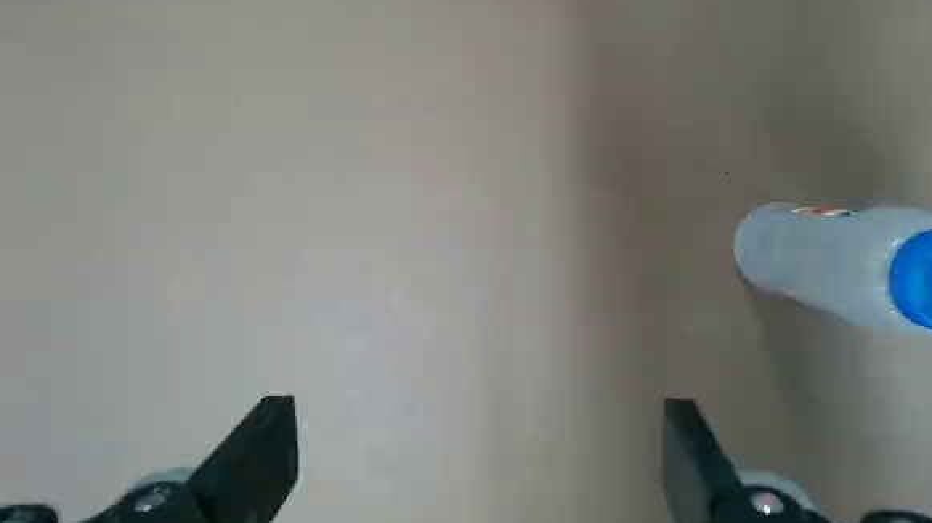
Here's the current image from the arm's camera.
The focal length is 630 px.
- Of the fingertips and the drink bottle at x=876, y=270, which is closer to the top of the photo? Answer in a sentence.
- The drink bottle at x=876, y=270 is closer to the top edge than the fingertips.
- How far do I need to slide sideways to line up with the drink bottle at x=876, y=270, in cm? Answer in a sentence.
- The lateral offset of the drink bottle at x=876, y=270 from the gripper fingertips is 24.3 cm to the right.
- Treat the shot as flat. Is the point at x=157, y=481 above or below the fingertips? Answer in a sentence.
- The point at x=157, y=481 appears below the fingertips in the shot.
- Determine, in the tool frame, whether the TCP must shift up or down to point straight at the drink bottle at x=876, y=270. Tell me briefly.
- Move the gripper down.
